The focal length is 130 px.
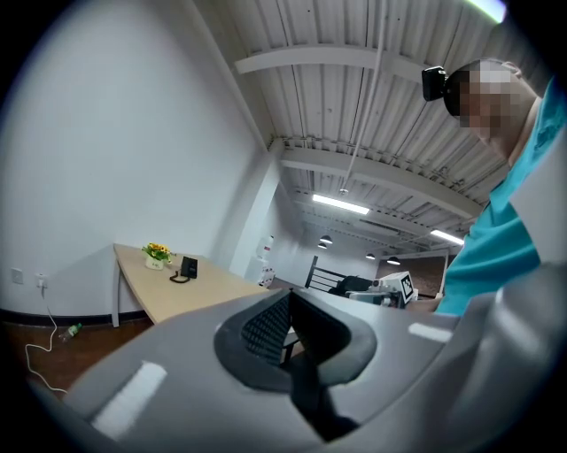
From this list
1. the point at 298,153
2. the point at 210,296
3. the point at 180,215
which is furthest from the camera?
the point at 298,153

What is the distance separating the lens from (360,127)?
4.112 feet

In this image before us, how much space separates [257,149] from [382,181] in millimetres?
1752

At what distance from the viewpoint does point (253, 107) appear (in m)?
1.21

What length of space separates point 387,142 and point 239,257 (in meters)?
2.39

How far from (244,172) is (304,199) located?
2.02 meters

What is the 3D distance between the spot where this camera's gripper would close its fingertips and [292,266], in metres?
4.41

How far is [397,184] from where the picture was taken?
1.40 metres

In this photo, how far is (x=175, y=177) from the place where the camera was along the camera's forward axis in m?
0.87

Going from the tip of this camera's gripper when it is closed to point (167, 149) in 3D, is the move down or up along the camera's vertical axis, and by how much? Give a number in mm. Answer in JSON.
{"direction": "up", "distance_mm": 613}

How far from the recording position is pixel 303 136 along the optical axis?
171.4cm

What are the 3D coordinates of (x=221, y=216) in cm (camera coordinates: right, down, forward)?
(-73.0, -9.9, 147.4)

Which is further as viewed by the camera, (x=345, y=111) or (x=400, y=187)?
(x=400, y=187)

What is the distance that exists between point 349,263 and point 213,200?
424.3 cm

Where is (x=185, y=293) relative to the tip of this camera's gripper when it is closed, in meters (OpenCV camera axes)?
(-0.505, 0.295, 0.437)

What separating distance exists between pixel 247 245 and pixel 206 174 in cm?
102.2

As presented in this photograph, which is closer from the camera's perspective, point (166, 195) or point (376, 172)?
point (166, 195)

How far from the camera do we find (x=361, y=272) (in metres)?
3.87

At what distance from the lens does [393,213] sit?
2530 millimetres

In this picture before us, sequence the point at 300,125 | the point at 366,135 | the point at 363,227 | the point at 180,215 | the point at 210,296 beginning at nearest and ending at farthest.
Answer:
the point at 210,296, the point at 180,215, the point at 366,135, the point at 300,125, the point at 363,227

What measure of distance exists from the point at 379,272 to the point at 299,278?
8.914ft

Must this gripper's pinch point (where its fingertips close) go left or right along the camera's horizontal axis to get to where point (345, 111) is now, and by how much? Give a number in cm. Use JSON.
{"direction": "right", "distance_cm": 66.6}

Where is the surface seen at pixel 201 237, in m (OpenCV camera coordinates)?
(-0.870, 0.136, 1.287)

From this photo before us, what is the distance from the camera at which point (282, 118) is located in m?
1.50

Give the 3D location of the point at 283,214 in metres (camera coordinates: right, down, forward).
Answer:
(0.004, -0.273, 3.535)

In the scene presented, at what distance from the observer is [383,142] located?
1274mm

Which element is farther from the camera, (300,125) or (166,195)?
(300,125)
